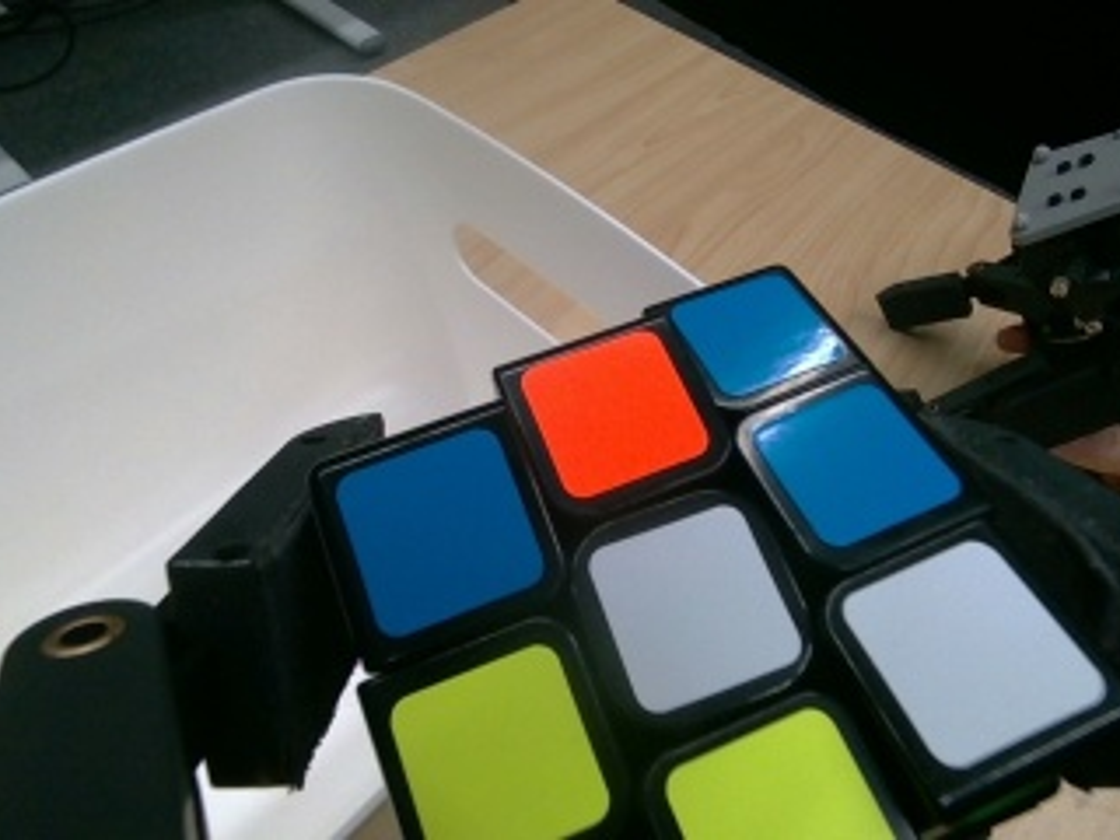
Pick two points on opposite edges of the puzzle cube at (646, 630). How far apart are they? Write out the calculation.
Actual size ≈ 6.1 cm
Endpoints: (375, 738), (984, 497)
Apparent size = √((984 - 375)² + (738 - 497)²) = 655 px
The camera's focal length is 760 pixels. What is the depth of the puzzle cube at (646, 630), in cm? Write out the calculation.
Distance from the camera = focal length × actual size / apparent size = 760 × 6.1 / 655 = 7.1 cm
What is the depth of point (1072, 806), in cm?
26.5
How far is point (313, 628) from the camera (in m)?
0.07
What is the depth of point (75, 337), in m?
0.23
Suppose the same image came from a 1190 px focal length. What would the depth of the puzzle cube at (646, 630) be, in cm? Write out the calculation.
Distance from the camera = focal length × actual size / apparent size = 1190 × 6.1 / 655 = 11.1 cm
